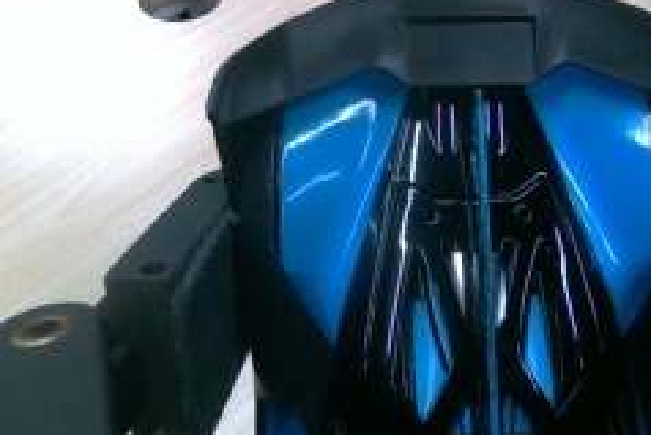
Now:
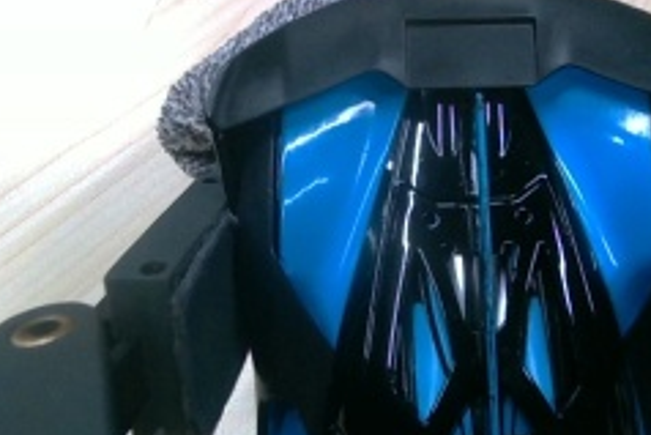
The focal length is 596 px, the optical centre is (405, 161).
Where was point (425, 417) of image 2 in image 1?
moved
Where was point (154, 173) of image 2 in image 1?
hidden
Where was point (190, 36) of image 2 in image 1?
hidden
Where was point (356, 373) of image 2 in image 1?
moved
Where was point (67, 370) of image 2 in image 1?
on the gripper
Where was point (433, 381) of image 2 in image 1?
moved
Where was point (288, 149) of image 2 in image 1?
moved
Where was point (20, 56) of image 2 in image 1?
[98, 178]
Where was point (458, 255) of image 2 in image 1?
moved
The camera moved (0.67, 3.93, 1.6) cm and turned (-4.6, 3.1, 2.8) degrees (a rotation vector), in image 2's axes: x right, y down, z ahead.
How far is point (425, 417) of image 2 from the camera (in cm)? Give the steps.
Match in image 1: it moved, so can't triangulate
Depth by eye ~ 7.7 cm
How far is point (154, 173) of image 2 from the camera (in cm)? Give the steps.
Match in image 1: hidden, so can't triangulate
Depth by eye ~ 23.1 cm
